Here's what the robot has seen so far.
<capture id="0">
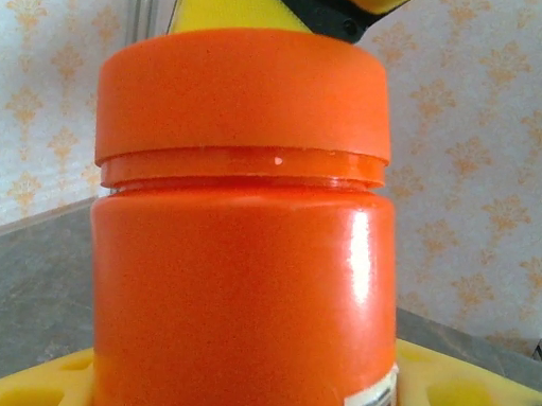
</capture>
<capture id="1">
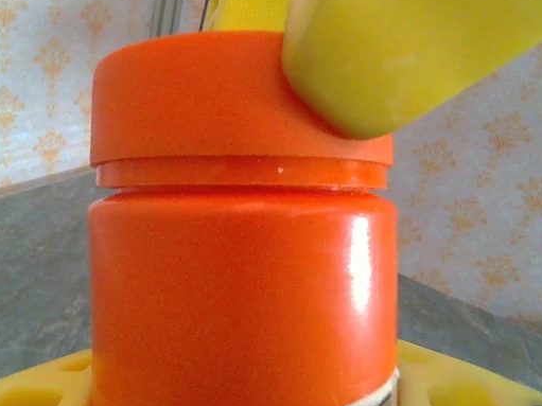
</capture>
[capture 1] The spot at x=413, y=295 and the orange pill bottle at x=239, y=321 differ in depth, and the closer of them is the orange pill bottle at x=239, y=321.
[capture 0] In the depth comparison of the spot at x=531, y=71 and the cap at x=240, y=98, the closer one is the cap at x=240, y=98.
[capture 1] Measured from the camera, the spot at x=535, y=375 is 47.0 cm away.
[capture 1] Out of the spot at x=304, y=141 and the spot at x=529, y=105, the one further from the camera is the spot at x=529, y=105.
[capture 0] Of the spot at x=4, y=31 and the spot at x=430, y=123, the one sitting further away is the spot at x=430, y=123.
